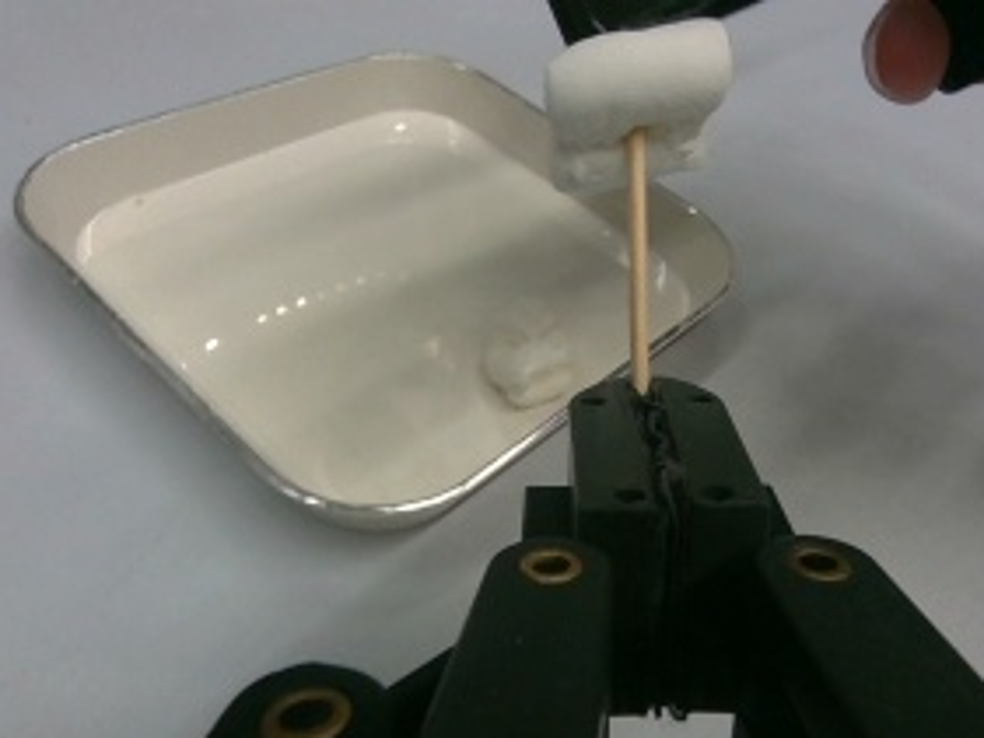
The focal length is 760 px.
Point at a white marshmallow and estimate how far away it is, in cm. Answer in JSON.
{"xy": [632, 78], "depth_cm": 10.5}
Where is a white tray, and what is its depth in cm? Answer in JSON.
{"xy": [306, 232], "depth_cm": 21.9}
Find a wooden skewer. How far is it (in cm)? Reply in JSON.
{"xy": [635, 134], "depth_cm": 12.0}
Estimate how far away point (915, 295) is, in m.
0.259
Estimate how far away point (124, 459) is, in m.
0.165
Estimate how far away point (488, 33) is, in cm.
32.1
